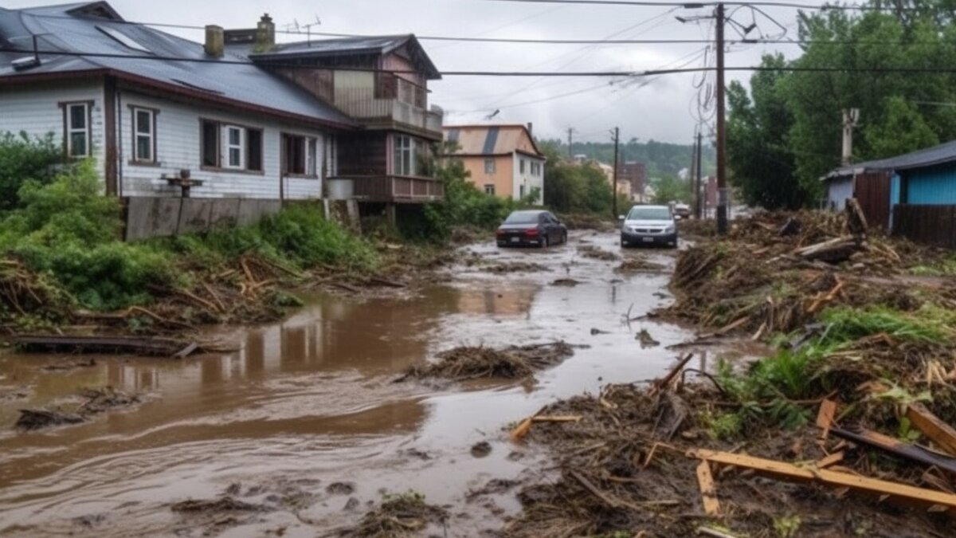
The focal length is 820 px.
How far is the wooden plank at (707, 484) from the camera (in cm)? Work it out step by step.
Endpoints: (701, 460), (713, 516)
Real size ≈ 39.6 cm
Size in pixels = √((713 - 701)² + (516 - 460)²) = 57 px
Distance from the camera = focal length · real size / size in pixels = 820 · 39.6 / 57 = 569.7 cm
